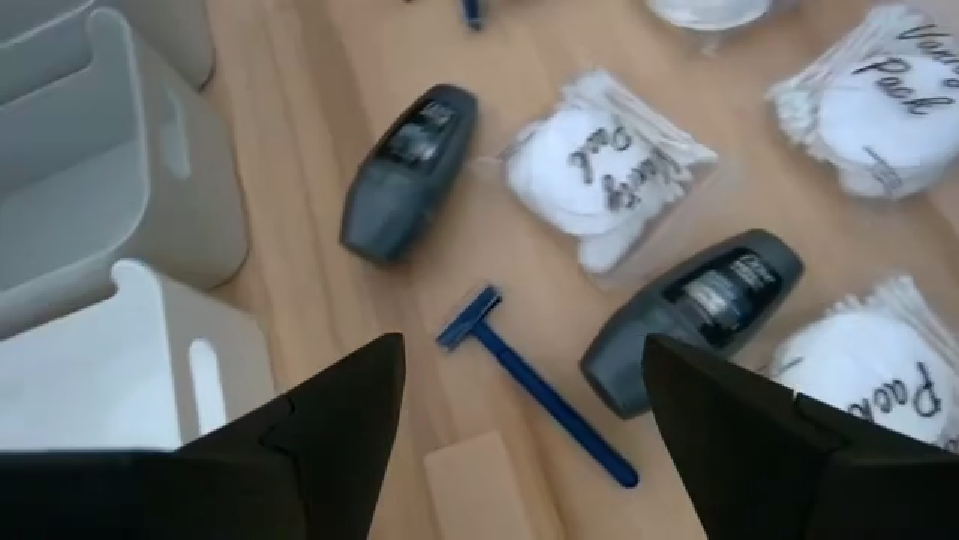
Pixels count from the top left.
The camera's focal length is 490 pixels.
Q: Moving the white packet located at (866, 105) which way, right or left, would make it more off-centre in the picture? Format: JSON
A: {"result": "right"}
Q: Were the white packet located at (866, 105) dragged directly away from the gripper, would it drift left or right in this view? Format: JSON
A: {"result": "right"}
